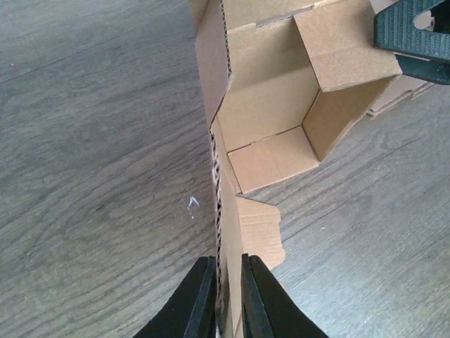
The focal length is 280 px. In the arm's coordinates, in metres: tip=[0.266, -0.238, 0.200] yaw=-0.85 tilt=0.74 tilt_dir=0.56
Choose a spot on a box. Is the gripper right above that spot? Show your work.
Box: at (292, 70)
Going straight down, the gripper lands at: (202, 260)
Offset right in the image ≈ 0.049 m
Offset up in the image ≈ 0.119 m
Image right, in the arm's axes = (cos(yaw), sin(yaw)) = (cos(-0.85), sin(-0.85)) = (0.660, -0.751)
Image up, in the arm's axes = (-sin(yaw), cos(yaw)) = (0.751, 0.660)
Move = offset right × image right + offset up × image up = 0.049 × (0.660, -0.751) + 0.119 × (0.751, 0.660) = (0.122, 0.042) m
New position = tip + move = (0.266, -0.238) + (0.122, 0.042) = (0.388, -0.196) m
Length of the move = √(0.122² + 0.042²) = 0.129 m
Lined up (within 0.02 m)? 0.129 ≥ 0.02, so no
